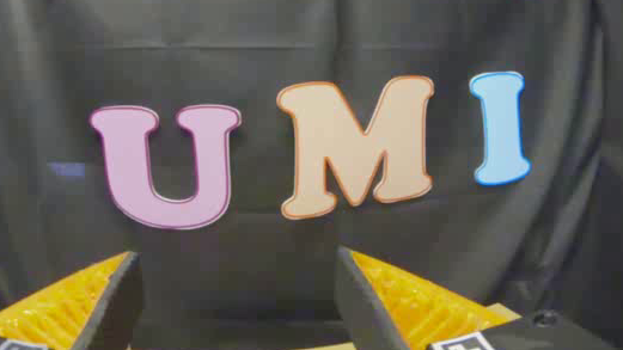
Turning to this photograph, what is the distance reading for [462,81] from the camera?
0.815 m

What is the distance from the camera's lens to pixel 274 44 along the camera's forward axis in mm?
710

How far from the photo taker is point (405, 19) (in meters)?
0.769

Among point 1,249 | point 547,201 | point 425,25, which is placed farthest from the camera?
point 547,201

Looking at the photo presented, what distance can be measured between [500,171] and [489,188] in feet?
0.168

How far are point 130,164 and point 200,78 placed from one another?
0.749 ft

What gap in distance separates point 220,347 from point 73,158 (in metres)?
0.555

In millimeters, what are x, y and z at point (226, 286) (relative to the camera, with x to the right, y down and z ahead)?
(-161, 263, 756)

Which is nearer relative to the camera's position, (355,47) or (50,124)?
(50,124)

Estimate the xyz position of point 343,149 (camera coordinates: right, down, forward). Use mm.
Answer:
(62, -54, 751)

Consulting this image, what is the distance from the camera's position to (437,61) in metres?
0.794

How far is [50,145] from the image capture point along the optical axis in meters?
0.632

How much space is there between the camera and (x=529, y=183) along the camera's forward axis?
0.879 m

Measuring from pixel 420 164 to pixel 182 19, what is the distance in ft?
1.913

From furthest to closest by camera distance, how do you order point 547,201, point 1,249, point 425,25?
point 547,201, point 425,25, point 1,249

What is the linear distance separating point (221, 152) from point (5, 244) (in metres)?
0.516

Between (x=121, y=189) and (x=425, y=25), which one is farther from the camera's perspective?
(x=425, y=25)

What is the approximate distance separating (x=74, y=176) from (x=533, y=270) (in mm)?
1144

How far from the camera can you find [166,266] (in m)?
0.724

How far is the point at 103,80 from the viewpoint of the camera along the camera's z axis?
2.123ft

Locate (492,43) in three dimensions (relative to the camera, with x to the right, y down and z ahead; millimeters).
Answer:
(453, -337, 835)

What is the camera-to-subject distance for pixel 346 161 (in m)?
0.755

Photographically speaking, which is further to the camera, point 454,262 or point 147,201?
point 454,262
